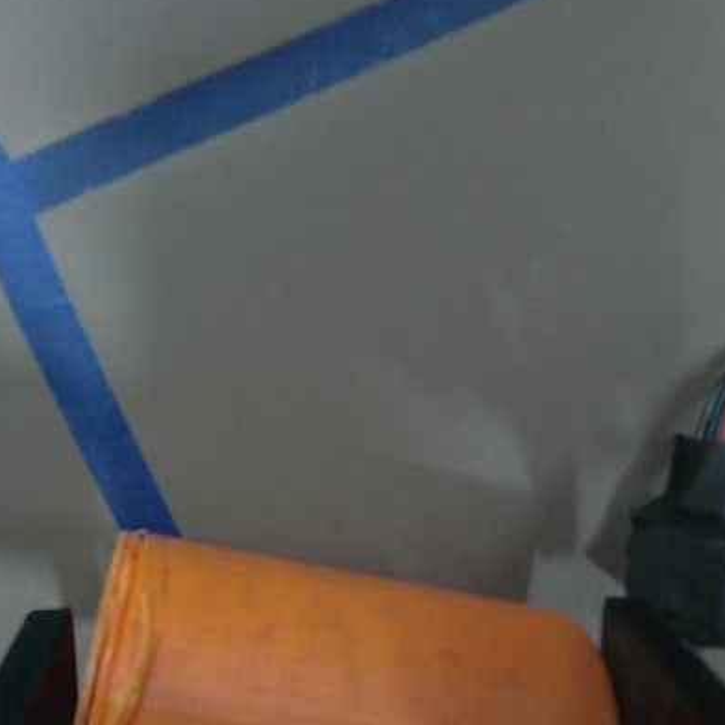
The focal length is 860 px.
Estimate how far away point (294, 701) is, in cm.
11.9
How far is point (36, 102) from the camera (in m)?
0.148
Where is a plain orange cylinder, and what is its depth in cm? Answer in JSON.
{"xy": [233, 653], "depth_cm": 12.1}
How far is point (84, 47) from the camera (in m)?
0.147
